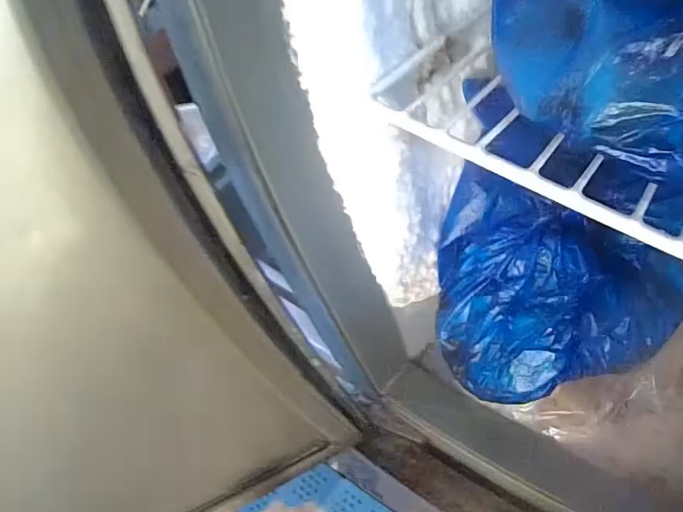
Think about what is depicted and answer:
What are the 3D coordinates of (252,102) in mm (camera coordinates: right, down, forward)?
(-48, -75, 244)

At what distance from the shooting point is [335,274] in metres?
0.348

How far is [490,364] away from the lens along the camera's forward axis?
369mm

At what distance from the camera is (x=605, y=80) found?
15.5 cm

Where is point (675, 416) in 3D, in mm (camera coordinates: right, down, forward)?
(279, 152, 350)

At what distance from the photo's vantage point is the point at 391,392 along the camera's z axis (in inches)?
19.40

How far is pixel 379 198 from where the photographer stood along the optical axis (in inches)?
12.77

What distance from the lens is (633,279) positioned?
0.333 metres

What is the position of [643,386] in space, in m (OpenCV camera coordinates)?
(0.234, 0.113, 0.339)

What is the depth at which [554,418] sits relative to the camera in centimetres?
38.6

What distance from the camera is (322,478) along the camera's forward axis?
50.48 inches

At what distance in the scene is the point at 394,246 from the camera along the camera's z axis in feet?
1.183
